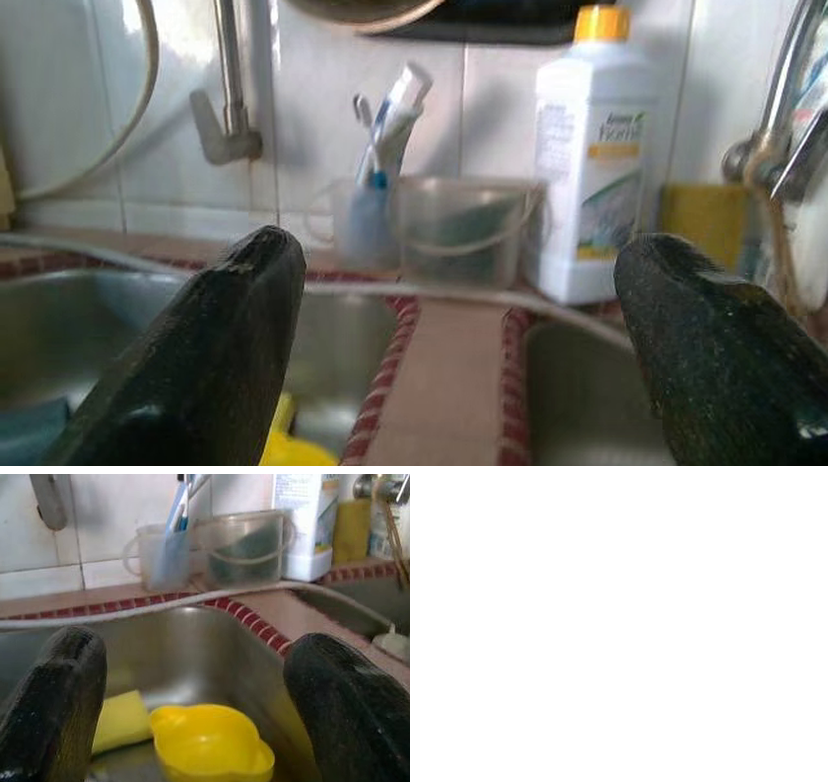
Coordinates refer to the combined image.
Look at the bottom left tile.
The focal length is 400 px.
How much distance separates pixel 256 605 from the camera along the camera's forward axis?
480 mm

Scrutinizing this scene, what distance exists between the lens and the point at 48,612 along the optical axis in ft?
1.524

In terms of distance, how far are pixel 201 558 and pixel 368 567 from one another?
266mm

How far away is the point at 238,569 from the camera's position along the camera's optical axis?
1.583 ft

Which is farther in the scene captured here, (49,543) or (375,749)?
(49,543)

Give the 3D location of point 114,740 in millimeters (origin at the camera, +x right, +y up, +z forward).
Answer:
(-108, -133, 466)

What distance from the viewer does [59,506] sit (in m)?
0.423

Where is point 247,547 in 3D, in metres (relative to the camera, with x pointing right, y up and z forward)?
(0.050, 0.096, 0.477)

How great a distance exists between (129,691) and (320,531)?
324mm

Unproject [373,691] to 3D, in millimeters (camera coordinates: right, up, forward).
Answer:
(30, -11, 74)

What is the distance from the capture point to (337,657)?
3.49 inches

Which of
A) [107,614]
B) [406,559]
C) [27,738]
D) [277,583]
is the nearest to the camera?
[27,738]

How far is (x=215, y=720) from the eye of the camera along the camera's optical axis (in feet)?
1.464

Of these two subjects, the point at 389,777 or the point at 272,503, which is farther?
the point at 272,503

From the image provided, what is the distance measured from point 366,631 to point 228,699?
267mm

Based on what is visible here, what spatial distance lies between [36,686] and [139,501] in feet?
1.605

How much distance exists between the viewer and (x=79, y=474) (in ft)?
1.569

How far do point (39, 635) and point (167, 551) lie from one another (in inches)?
7.25

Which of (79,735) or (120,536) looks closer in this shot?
(79,735)

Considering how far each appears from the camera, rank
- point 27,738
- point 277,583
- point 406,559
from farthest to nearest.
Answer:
point 406,559, point 277,583, point 27,738

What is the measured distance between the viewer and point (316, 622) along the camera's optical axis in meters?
0.437

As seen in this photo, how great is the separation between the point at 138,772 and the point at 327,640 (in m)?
0.401

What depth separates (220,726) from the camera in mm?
443
